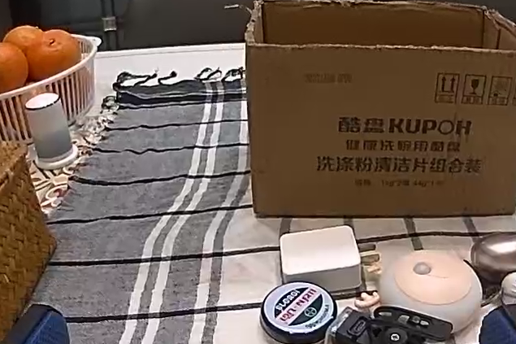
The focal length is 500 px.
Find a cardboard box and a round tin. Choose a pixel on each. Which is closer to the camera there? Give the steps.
Cardboard box: at (376, 107), depth ≈ 35.5 cm
Round tin: at (300, 312), depth ≈ 30.3 cm
Compare the depths: 30.3 < 35.5
Closer to the camera: round tin
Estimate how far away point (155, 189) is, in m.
0.461
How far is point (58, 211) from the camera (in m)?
0.429
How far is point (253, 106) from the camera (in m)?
0.363
